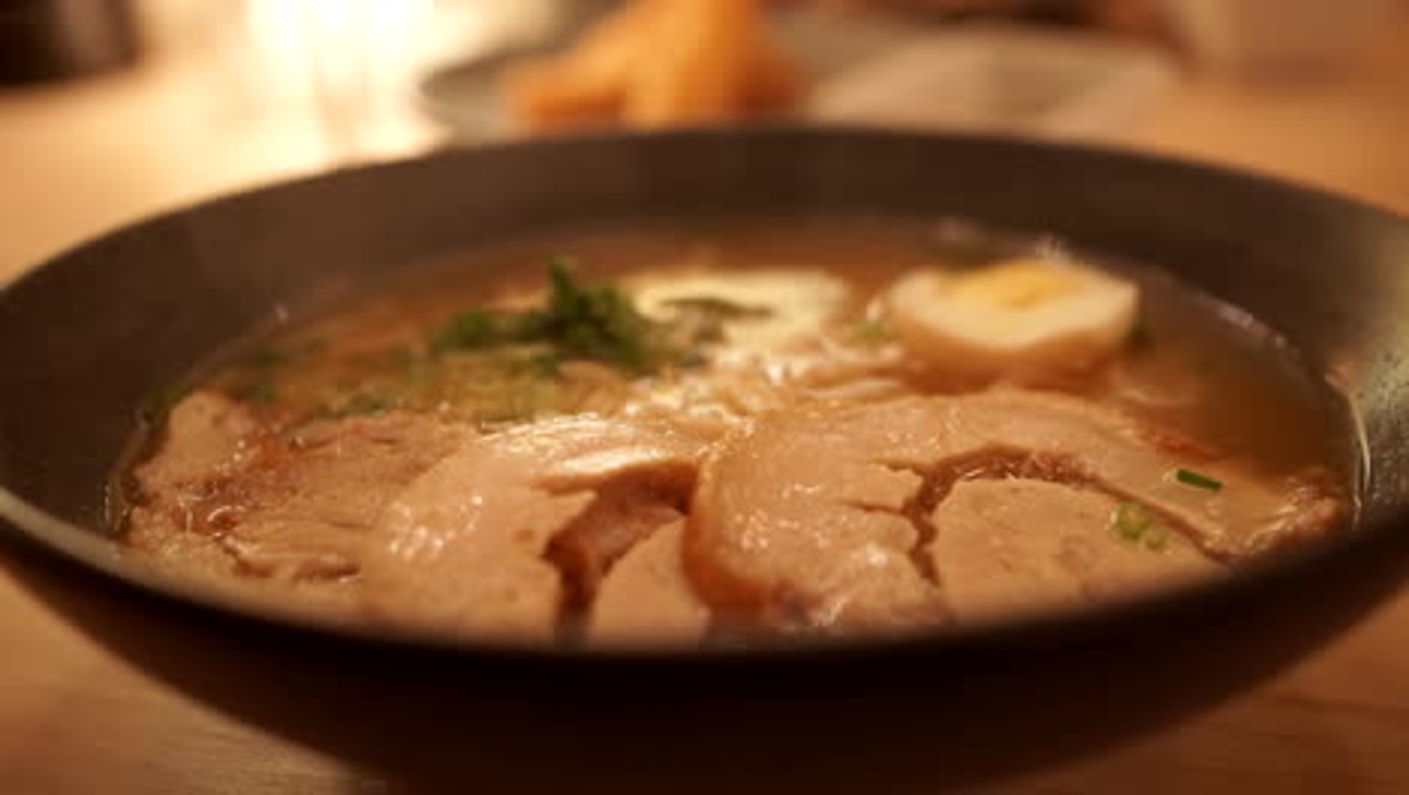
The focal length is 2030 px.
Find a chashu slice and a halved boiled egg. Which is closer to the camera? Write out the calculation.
Chashu slice: pixel (901, 462), depth ≈ 31.6 cm
Halved boiled egg: pixel (1013, 317), depth ≈ 38.0 cm
Compare the depths: 31.6 < 38.0
Closer to the camera: chashu slice
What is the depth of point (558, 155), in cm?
42.9
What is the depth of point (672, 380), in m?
0.365
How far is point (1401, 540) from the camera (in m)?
0.256
